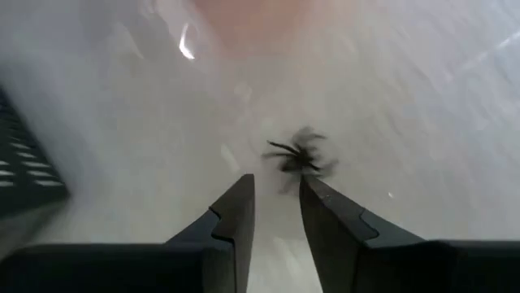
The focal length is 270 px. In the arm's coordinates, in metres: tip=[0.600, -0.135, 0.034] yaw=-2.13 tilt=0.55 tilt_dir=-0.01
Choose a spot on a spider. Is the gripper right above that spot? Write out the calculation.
Spider: at (301, 159)
Spot straight below the gripper: (291, 188)
Error right in the image ≈ 0.005 m
Error up in the image ≈ 0.013 m
Image right, in the arm's axes = (cos(yaw), sin(yaw)) = (cos(-2.13), sin(-2.13)) = (-0.531, -0.848)
Image up, in the arm's axes = (-sin(yaw), cos(yaw)) = (0.848, -0.531)
Move = error right * image right + error up * image up = 0.005 * (-0.531, -0.848) + 0.013 * (0.848, -0.531) = (0.008, -0.011) m
Target = tip + move = (0.600, -0.135) + (0.008, -0.011) = (0.608, -0.146) m
Length of the move = sqrt(0.008^2 + (-0.011)^2) = 0.014 m
Lined up (within 0.02 m)? 0.014 < 0.02, so yes
